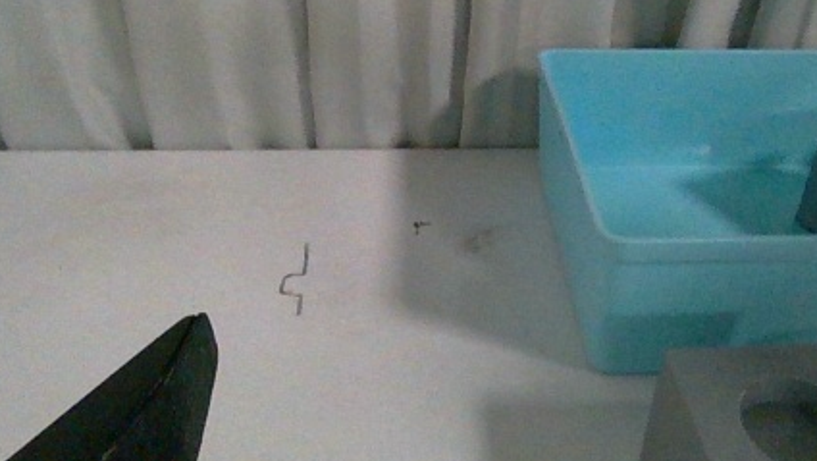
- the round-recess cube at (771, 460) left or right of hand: right
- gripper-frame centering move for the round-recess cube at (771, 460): right by 118 millimetres / down by 176 millimetres
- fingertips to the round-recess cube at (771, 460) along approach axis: 119 millimetres
